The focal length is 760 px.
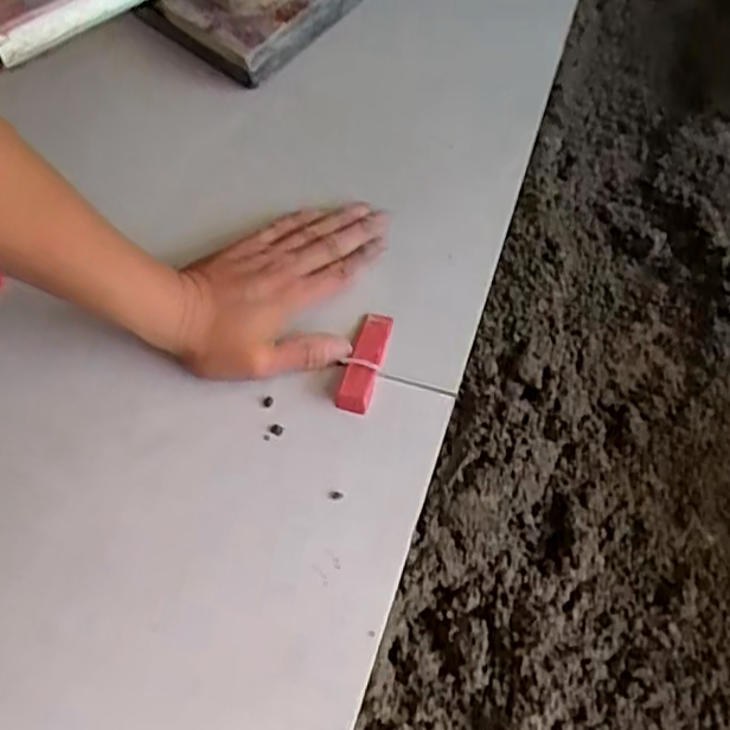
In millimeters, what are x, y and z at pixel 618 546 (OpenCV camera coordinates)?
(174, 125, 522)

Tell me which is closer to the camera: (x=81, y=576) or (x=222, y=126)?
(x=81, y=576)

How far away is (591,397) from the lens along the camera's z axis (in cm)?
56.6

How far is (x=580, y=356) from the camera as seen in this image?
59.3 centimetres

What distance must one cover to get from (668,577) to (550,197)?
290 mm

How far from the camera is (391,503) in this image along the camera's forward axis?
0.473 m

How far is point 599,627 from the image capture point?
0.492 meters

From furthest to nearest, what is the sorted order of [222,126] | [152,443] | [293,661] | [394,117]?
[394,117] > [222,126] > [152,443] > [293,661]

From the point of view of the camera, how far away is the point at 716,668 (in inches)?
19.25

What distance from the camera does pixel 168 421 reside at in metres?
0.502

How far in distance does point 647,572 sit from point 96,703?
0.360m

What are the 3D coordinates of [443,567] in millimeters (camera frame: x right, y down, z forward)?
(48, 122, 459)

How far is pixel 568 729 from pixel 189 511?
270mm

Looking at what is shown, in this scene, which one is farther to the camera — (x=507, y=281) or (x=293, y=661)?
(x=507, y=281)

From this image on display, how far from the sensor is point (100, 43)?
63.4 cm

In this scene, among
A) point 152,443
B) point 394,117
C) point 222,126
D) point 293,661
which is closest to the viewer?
point 293,661

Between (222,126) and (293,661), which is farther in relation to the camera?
(222,126)

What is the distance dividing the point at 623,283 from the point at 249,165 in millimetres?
329

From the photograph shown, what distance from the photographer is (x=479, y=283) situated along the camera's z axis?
1.816 feet

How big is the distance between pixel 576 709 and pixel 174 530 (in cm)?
27.4

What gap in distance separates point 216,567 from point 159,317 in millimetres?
158

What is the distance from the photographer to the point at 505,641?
47.2cm

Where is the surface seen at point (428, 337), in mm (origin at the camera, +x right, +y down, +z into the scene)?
(50, -22, 597)
